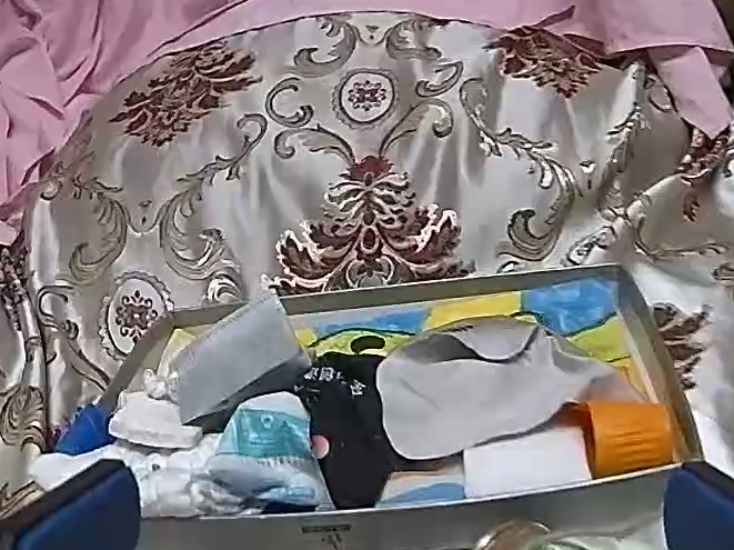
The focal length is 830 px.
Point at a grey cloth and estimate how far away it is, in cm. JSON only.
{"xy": [483, 385], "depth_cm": 43.0}
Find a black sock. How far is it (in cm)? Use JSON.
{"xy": [348, 430], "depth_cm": 40.1}
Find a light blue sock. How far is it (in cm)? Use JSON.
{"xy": [265, 442], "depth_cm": 40.5}
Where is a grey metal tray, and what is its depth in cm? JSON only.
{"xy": [394, 531], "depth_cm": 36.7}
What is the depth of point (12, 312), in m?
0.62
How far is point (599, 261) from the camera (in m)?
0.62
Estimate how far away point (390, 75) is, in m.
0.75
